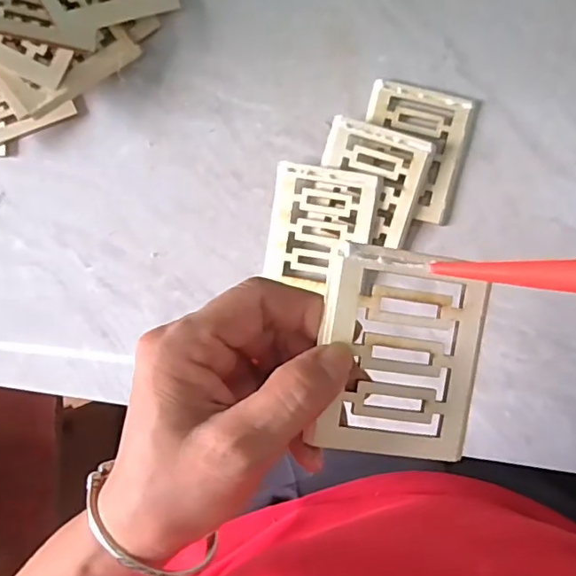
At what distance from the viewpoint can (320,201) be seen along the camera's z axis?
36.0 cm

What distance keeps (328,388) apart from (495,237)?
0.678 ft

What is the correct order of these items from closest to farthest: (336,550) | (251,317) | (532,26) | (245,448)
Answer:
(245,448) < (251,317) < (336,550) < (532,26)

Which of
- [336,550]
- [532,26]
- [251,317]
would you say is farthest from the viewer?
[532,26]

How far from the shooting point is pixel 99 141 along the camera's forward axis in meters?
0.38

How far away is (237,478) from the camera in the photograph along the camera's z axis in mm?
182

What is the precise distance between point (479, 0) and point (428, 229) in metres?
0.15

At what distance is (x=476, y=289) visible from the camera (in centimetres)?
21.7

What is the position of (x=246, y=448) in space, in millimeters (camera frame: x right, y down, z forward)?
(-14, 54, 181)

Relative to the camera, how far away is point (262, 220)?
0.37 m

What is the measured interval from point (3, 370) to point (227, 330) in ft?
0.83

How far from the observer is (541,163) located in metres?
0.35

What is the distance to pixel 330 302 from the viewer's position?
0.21m

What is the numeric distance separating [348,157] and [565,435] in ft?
0.75

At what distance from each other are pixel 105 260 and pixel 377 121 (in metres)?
0.20

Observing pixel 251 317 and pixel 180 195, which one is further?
pixel 180 195

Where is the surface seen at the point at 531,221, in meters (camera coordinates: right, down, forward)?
(0.157, -0.042, 0.352)

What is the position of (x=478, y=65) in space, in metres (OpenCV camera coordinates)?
(0.122, -0.141, 0.359)

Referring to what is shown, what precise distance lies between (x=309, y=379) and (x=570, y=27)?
0.999ft

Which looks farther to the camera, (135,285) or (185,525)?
(135,285)

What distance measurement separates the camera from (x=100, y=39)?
14.24 inches

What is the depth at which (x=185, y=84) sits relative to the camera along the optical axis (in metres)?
0.38
